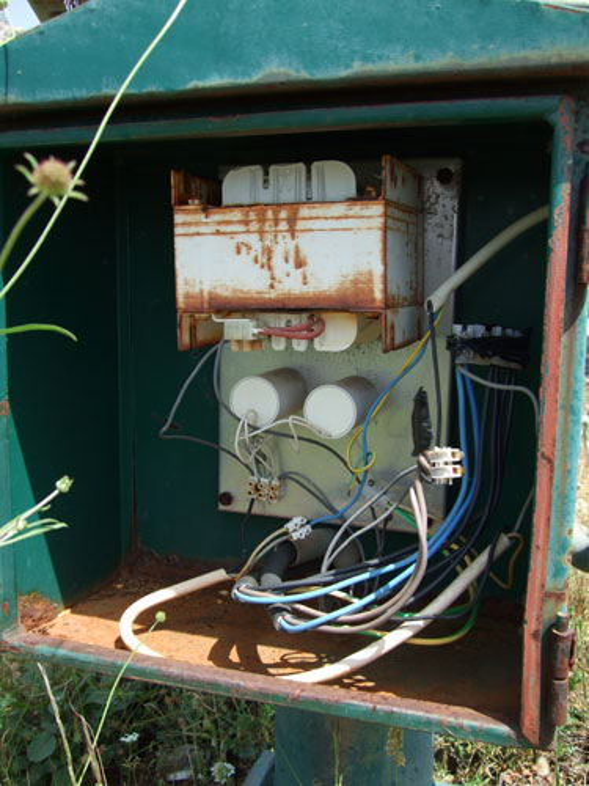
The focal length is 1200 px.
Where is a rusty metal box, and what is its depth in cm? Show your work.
Location: (305, 253)
Edges: (176, 253), (418, 253)
Span in the image = 418 - 176 = 242 px
Real span: about 18.8 cm
Distance = focal length * real span / span in the image = 1200 * 18.8 / 242 = 93.2 cm
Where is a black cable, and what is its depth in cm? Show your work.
Location: (489, 503)
Edges: (418, 599), (495, 374)
Span in the image = sqrt((495 - 418)^2 + (599 - 374)^2) = 238 px
Real span: about 19.2 cm
Distance = focal length * real span / span in the image = 1200 * 19.2 / 238 = 96.8 cm
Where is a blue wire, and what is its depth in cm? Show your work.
Location: (432, 543)
Edges: (303, 631), (476, 411)
Span in the image = sqrt((476 - 303)^2 + (631 - 411)^2) = 280 px
Real span: about 22.1 cm
Distance = focal length * real span / span in the image = 1200 * 22.1 / 280 = 94.7 cm
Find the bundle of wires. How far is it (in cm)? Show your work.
Location: (404, 566)
Edges: (272, 617), (517, 387)
Span in the image = sqrt((517 - 272)^2 + (617 - 387)^2) = 336 px
Real span: about 26.9 cm
Distance = focal length * real span / span in the image = 1200 * 26.9 / 336 = 96.1 cm
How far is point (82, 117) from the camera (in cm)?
90.9
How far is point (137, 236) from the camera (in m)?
1.157
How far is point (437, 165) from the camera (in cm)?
101.8
